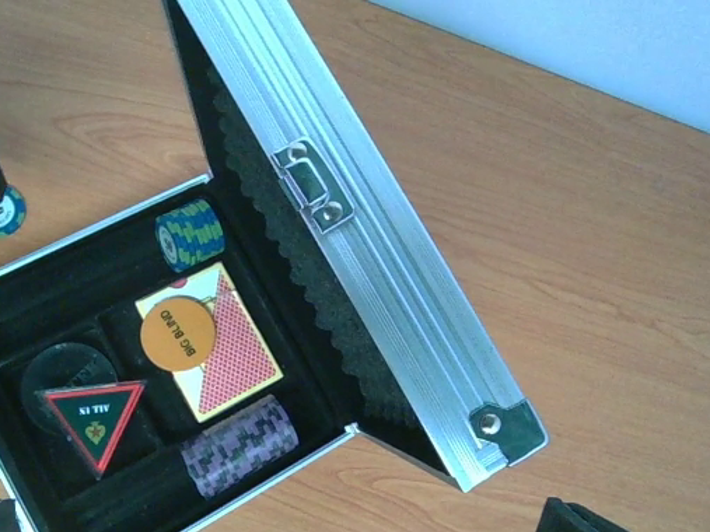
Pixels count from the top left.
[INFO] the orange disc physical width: 5 centimetres
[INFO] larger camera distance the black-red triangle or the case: The black-red triangle
